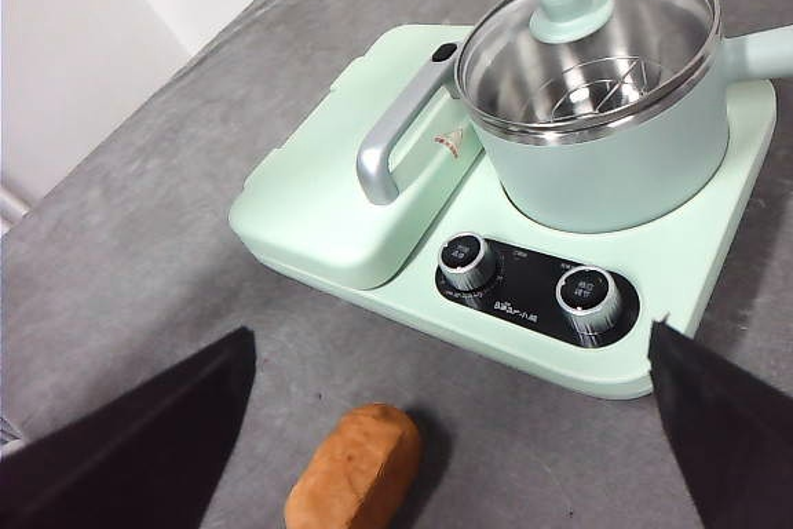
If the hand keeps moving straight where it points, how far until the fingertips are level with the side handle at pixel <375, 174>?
28.7 centimeters
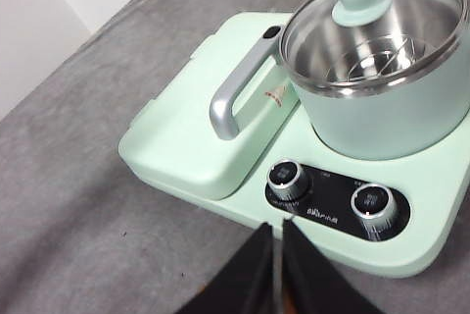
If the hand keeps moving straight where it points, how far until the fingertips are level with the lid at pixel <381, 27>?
24.5 centimeters
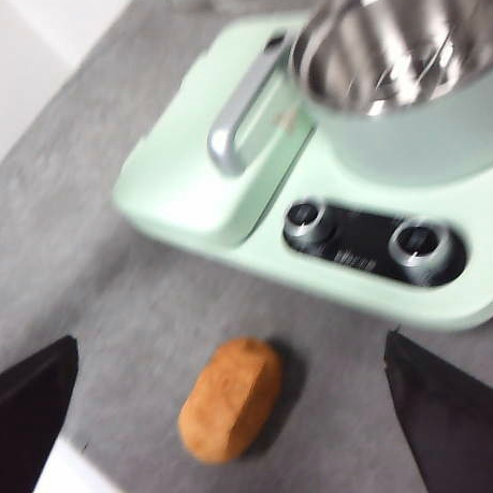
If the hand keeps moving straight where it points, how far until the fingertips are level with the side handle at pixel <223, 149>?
27.1 centimeters
